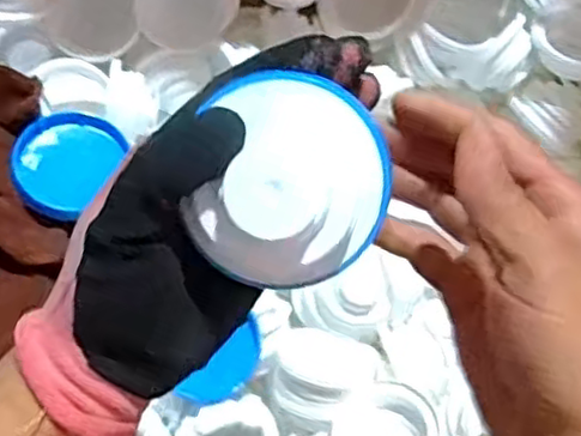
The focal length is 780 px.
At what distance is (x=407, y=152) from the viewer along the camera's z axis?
1.046 ft

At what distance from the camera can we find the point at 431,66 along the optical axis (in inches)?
24.43

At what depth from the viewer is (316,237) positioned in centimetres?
27.0

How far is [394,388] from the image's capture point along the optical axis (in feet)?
1.894

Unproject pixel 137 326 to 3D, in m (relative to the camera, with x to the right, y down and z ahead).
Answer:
(-0.056, 0.039, 0.285)

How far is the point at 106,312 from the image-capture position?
0.280 meters

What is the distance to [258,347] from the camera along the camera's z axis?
0.566 metres

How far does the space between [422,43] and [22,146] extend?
317 mm

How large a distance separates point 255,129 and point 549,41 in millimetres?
408

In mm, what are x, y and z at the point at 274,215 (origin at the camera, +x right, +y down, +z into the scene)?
(-5, -1, 255)

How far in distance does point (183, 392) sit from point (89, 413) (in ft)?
0.930

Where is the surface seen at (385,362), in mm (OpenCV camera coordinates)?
(70, 106, 588)

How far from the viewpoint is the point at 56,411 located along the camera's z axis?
0.948 feet

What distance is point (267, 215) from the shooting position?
0.255 m

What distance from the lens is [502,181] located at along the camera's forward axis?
0.876 feet
